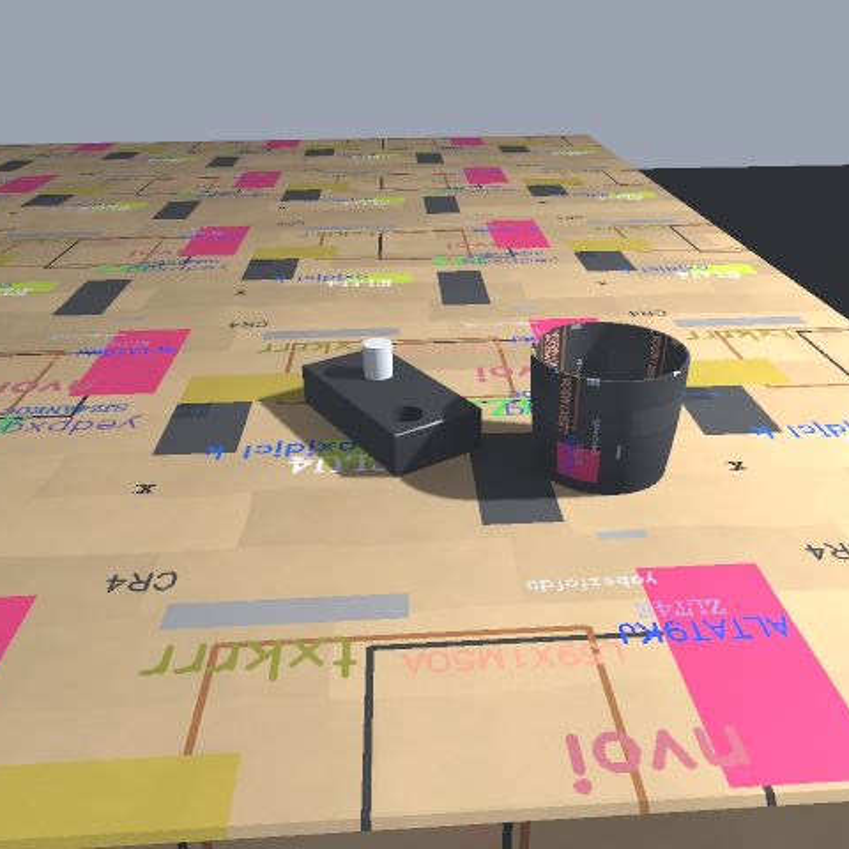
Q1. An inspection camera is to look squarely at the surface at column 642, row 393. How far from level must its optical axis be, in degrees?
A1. 1

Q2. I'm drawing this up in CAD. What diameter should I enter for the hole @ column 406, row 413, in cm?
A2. 1.5

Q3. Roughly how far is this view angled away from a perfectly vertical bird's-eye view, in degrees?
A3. 62

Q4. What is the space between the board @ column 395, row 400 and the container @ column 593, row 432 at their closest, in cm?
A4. 2.1

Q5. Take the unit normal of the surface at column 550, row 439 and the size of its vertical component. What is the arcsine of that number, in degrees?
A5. 5

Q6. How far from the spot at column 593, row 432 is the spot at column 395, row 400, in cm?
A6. 9.1

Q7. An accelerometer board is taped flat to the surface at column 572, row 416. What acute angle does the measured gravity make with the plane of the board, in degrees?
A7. 3

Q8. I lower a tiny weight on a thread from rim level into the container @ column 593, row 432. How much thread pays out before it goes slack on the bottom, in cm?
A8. 4.7

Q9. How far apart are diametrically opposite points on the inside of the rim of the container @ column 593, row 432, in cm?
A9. 5.9

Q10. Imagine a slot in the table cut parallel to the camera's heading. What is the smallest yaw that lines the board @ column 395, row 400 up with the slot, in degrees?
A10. 32

